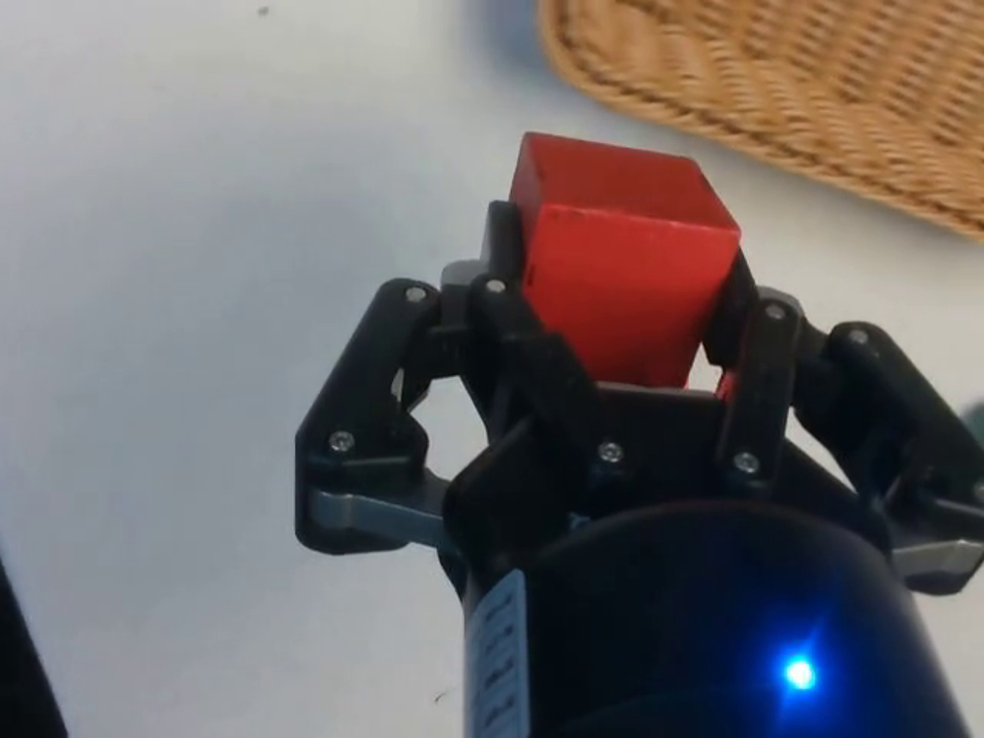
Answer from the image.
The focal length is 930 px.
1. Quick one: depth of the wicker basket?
16.0in.
